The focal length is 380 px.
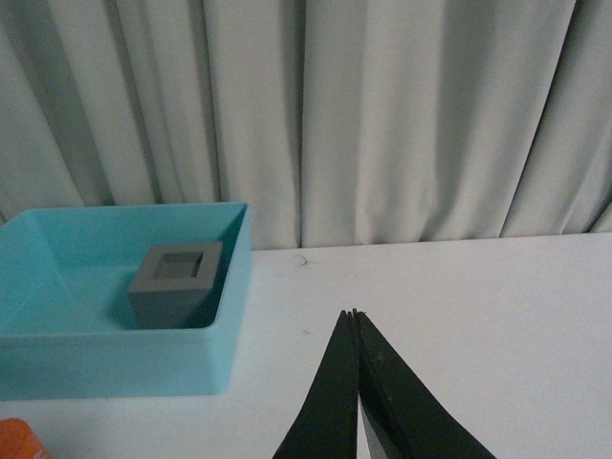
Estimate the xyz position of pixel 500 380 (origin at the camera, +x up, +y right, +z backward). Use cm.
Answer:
(-15.5, 20.5, -39.9)

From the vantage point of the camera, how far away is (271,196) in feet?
1.81

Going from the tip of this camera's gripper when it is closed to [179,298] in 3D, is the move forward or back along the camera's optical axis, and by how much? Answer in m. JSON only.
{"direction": "forward", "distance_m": 0.310}

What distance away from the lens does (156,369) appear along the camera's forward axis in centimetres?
36.0

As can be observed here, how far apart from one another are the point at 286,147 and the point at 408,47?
19.3 cm

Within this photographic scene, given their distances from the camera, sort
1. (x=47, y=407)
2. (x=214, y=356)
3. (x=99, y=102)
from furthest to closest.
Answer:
(x=99, y=102), (x=47, y=407), (x=214, y=356)

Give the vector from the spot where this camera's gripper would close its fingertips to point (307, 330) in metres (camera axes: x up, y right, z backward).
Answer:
(-0.095, -0.007, -0.365)

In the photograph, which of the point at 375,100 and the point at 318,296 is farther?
the point at 318,296

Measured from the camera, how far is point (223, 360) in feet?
1.24

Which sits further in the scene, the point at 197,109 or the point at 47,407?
the point at 197,109

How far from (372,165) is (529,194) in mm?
244

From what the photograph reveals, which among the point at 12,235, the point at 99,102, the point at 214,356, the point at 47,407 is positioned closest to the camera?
the point at 214,356

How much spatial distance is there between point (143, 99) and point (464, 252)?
0.50 meters

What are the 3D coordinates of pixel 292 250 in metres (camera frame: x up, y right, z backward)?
(-0.026, -0.023, -0.611)

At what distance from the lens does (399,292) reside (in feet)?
1.71

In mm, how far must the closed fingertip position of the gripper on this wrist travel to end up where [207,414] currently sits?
333

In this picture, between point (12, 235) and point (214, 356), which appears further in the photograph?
point (12, 235)

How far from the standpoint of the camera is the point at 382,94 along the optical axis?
474mm

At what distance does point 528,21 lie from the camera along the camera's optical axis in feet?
1.37

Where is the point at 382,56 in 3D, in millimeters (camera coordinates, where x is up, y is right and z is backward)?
(209, 89, -446)

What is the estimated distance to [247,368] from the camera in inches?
16.52

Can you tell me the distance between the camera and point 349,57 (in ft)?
1.44

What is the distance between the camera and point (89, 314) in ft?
1.63

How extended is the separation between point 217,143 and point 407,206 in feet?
0.96

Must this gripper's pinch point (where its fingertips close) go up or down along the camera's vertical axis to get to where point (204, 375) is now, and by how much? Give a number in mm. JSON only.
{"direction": "down", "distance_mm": 114}

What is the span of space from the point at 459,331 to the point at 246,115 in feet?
1.22

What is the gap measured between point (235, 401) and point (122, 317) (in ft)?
0.67
